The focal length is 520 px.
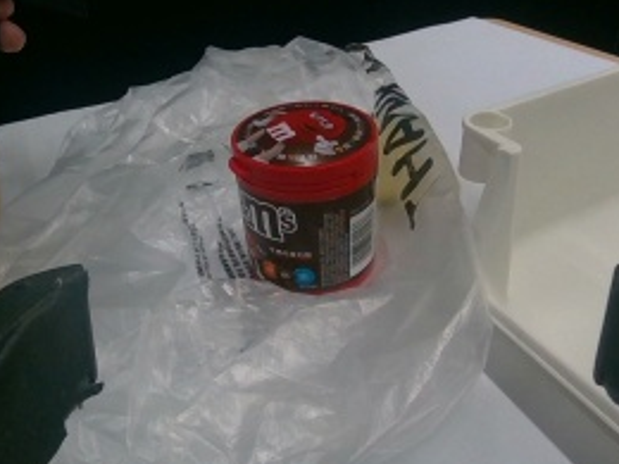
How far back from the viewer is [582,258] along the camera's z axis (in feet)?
0.850

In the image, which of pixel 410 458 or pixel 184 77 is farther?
pixel 184 77

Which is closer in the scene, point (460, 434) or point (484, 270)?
point (460, 434)

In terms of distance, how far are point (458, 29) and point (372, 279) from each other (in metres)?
0.386

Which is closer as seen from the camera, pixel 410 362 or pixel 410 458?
pixel 410 362

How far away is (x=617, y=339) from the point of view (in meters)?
0.083

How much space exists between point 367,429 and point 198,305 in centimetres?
8.6

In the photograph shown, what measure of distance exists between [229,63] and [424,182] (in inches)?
7.60

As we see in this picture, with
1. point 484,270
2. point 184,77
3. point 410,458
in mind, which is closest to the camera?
point 410,458

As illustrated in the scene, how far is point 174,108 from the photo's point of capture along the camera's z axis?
0.351m

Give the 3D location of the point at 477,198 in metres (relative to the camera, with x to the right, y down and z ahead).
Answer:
(0.073, -0.014, 0.227)

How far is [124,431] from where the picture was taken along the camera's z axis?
0.166 meters

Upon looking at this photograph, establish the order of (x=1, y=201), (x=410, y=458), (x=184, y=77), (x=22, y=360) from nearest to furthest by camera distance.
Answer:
(x=22, y=360) → (x=410, y=458) → (x=1, y=201) → (x=184, y=77)

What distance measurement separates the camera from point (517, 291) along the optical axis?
0.243m

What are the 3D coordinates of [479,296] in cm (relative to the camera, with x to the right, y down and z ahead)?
(5.7, 2.2, 17.3)

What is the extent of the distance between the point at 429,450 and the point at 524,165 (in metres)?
0.137

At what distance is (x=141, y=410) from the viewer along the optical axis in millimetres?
172

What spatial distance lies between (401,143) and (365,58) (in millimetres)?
109

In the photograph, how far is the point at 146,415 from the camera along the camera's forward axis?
170mm

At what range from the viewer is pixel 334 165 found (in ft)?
0.675

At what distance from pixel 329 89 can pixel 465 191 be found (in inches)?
6.83

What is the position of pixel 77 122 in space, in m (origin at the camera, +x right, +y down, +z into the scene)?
(-0.183, -0.086, 0.405)

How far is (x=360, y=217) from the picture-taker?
0.229 m
